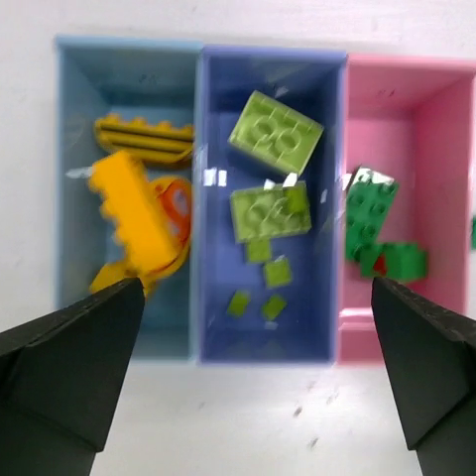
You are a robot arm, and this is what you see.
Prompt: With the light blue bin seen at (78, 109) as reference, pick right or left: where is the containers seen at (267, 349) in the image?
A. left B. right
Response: B

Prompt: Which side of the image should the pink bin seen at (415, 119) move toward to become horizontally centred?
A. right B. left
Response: B

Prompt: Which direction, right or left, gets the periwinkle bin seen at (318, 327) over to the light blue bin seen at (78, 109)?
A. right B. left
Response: B

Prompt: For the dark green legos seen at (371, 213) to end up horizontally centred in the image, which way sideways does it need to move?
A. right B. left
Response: B

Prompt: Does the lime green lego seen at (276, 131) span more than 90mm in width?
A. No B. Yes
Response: A

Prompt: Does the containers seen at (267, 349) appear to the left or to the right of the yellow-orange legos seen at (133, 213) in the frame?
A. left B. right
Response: B

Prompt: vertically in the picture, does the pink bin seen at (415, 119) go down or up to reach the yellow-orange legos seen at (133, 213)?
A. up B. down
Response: B

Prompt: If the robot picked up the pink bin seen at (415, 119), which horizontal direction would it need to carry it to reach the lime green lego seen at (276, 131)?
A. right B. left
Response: B

